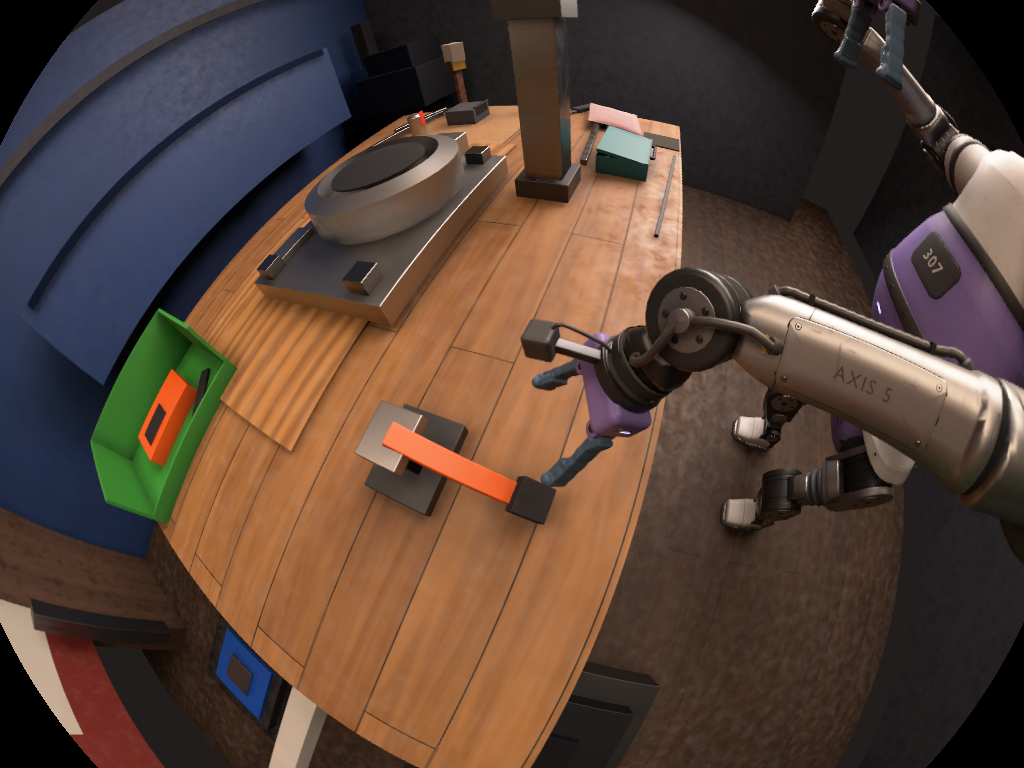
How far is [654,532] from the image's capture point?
1018 mm

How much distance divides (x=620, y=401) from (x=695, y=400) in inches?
46.27

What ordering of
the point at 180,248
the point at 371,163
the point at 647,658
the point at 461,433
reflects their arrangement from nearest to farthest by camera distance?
the point at 461,433
the point at 371,163
the point at 647,658
the point at 180,248

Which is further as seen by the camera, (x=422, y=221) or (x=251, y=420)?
(x=422, y=221)

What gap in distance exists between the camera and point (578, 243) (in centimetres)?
63.2

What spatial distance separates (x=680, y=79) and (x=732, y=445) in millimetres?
2163

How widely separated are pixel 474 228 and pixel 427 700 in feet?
2.770

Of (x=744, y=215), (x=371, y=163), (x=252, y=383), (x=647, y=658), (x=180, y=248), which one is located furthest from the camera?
(x=744, y=215)

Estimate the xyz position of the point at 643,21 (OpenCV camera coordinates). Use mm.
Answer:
(780, -2150, 1072)

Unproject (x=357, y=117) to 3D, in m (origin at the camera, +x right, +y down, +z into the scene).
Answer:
(-1.102, -1.900, 1.726)

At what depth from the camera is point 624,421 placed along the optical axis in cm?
25.4

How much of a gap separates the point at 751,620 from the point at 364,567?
50.20 inches

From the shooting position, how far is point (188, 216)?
2.766 feet

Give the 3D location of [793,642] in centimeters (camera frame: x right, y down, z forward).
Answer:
(106.0, 97.4, 69.2)

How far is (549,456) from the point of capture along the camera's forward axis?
1.433 feet

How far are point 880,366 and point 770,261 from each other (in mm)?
2158

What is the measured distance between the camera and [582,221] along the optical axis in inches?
26.31

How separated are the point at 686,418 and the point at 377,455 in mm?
1185

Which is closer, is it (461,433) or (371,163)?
(461,433)

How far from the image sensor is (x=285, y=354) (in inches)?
22.55

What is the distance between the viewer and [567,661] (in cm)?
30.7

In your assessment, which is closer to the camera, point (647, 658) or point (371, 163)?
point (371, 163)

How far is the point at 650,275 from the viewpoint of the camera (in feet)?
1.881
